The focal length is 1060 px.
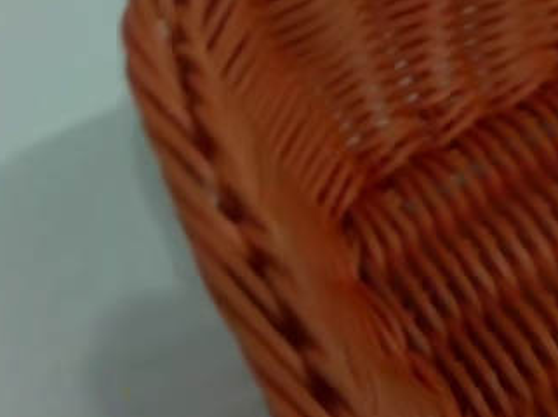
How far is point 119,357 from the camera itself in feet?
1.239

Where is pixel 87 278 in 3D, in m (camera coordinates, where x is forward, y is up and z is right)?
(0.391, -0.026, -0.071)

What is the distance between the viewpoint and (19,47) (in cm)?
43.3

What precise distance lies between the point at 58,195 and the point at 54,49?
2.62 inches

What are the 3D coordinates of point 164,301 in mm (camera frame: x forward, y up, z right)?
(385, -34, -42)

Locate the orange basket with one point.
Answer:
[471, 191]

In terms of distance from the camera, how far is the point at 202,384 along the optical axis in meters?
0.370

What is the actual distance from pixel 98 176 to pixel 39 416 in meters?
0.093

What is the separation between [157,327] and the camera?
0.381 m

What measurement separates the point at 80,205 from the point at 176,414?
90 millimetres

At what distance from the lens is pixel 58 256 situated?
1.298ft

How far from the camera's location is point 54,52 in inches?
16.95

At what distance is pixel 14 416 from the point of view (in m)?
0.372

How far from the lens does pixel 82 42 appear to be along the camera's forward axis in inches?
16.97
